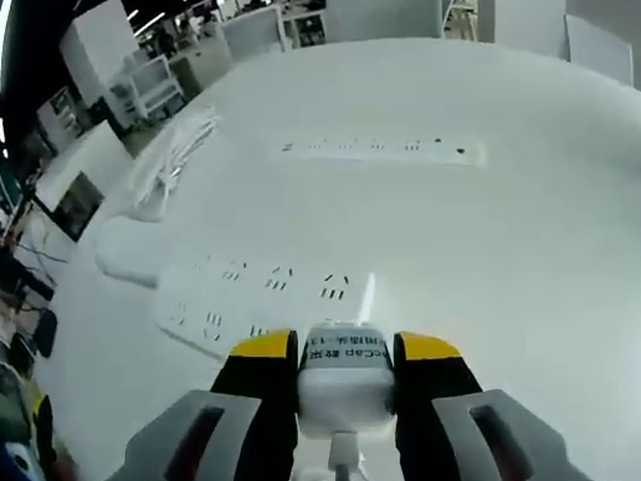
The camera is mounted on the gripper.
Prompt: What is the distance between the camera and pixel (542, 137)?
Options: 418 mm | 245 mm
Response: 245 mm

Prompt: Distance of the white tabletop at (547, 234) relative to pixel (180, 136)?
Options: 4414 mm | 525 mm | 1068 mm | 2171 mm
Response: 525 mm

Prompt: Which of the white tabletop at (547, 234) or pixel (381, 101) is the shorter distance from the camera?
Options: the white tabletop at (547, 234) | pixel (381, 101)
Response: the white tabletop at (547, 234)

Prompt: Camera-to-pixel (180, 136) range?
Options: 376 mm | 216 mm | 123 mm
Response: 376 mm

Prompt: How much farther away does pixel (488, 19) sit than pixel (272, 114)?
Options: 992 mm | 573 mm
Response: 992 mm

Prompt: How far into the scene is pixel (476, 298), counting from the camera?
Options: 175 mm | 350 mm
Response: 175 mm

